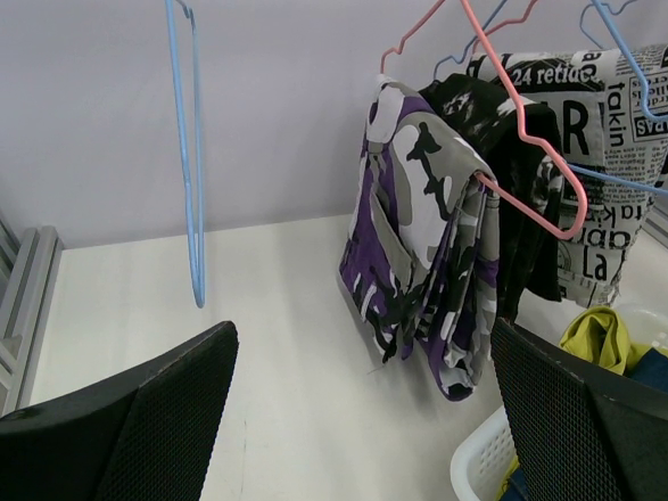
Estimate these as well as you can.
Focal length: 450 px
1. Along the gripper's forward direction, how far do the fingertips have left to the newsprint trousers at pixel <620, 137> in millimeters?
251
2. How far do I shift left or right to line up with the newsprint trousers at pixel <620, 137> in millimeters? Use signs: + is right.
220
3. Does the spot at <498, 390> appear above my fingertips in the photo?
no
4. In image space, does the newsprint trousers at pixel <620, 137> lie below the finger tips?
no
